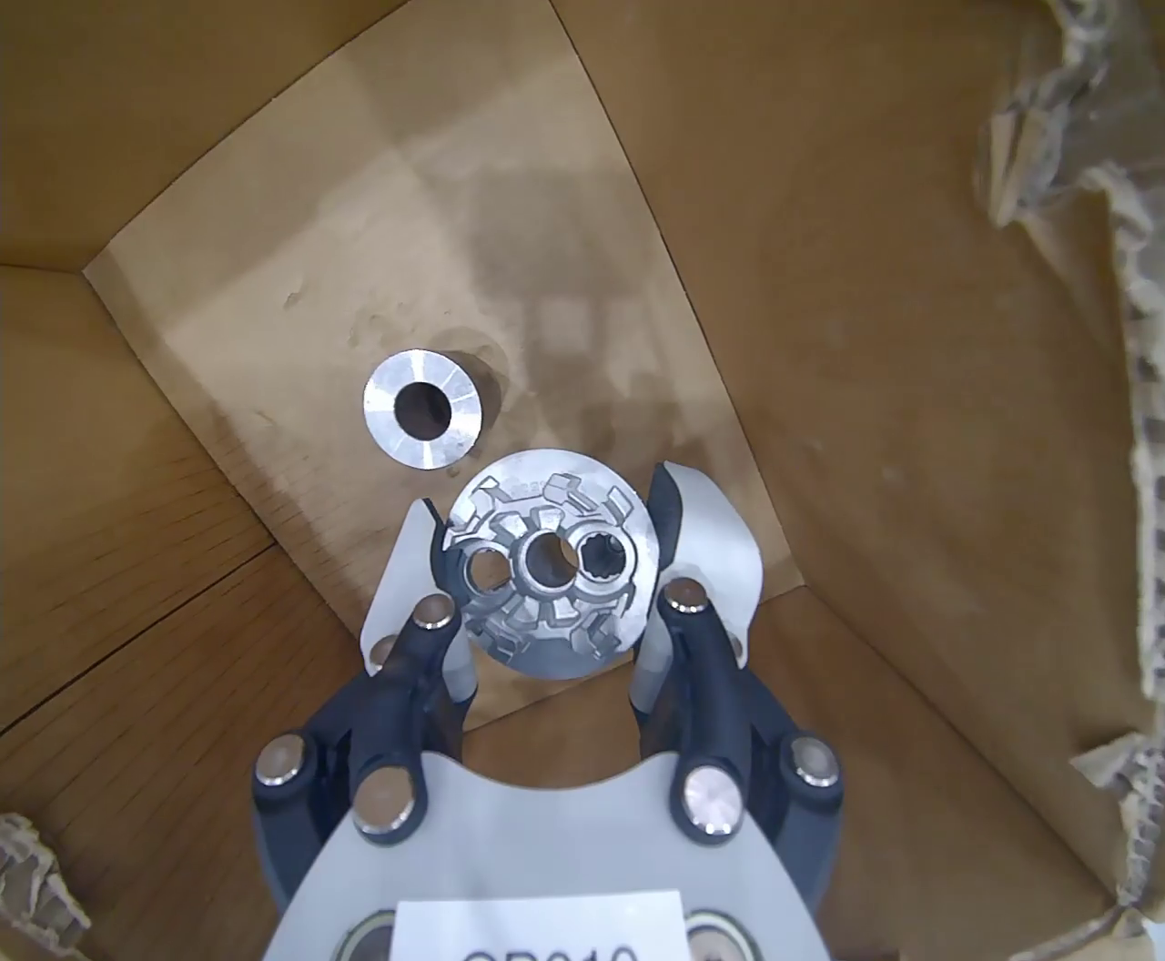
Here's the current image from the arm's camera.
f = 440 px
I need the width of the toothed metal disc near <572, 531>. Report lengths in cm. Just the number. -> 5.1
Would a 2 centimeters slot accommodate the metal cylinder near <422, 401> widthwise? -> No
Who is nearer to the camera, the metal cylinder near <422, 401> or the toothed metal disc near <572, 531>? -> toothed metal disc
